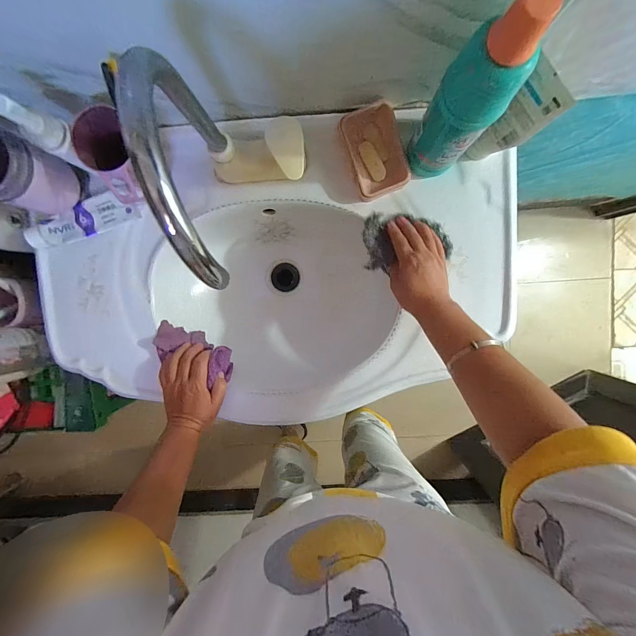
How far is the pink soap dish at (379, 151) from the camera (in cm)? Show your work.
Edges: (362, 108), (389, 193)
Physical size ≈ 13.1 cm
Apparent size = √((389 − 362)² + (193 − 108)²) = 89 px
Focal length ≈ 300 px
Distance = focal length × physical size ÷ apparent size = 300 × 13.1 ÷ 89 = 44.2 cm
